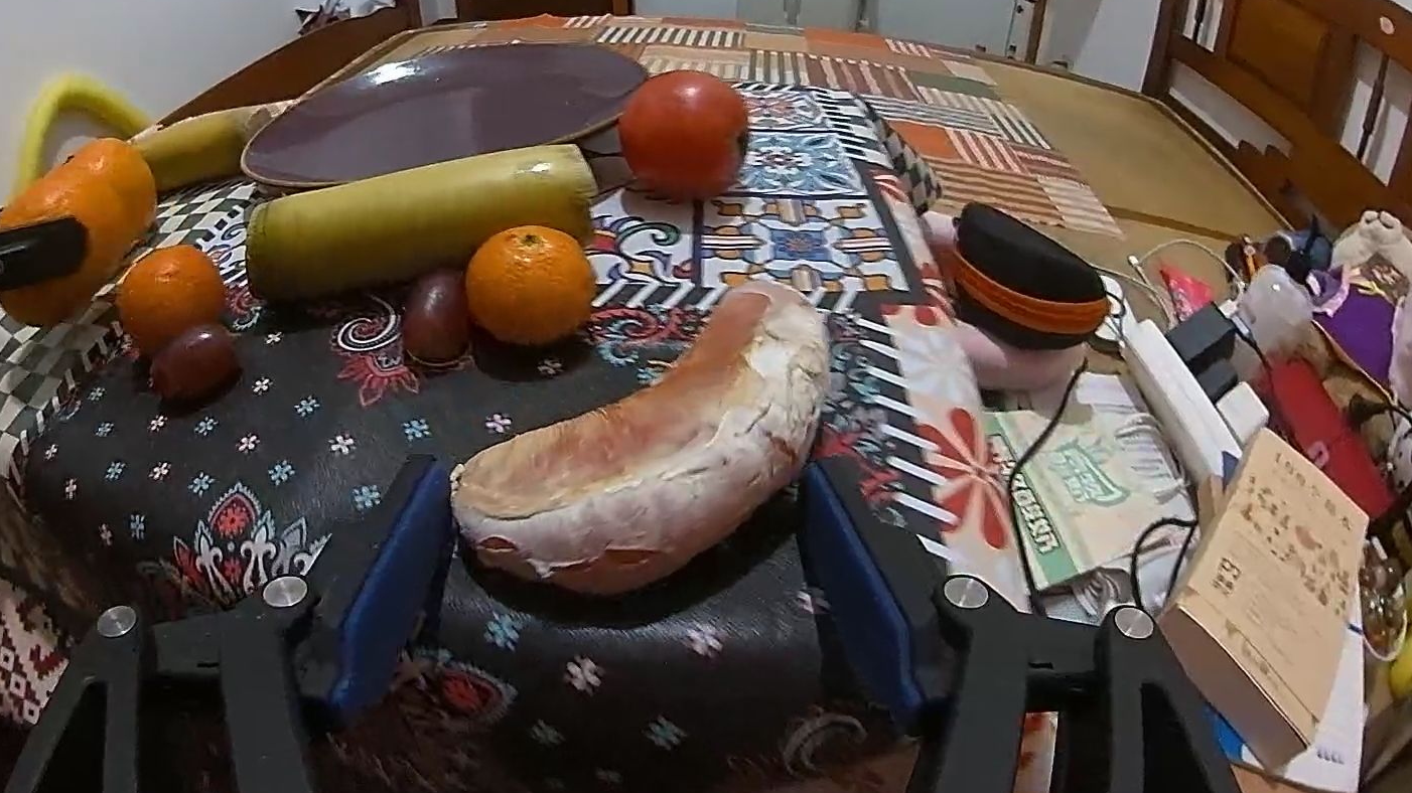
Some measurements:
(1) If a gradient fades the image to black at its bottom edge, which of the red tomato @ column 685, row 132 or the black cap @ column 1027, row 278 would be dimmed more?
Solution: The black cap.
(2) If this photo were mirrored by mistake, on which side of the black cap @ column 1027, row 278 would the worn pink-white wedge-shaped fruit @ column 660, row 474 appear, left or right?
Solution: Right.
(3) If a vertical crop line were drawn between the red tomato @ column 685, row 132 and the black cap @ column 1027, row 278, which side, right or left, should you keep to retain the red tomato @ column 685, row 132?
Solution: Left.
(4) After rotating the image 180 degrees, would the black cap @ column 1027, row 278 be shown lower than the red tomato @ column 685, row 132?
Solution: No.
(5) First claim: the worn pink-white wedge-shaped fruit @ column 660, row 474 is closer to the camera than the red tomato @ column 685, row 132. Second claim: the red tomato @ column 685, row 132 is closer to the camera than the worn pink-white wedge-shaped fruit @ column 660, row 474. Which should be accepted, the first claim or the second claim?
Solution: The first claim.
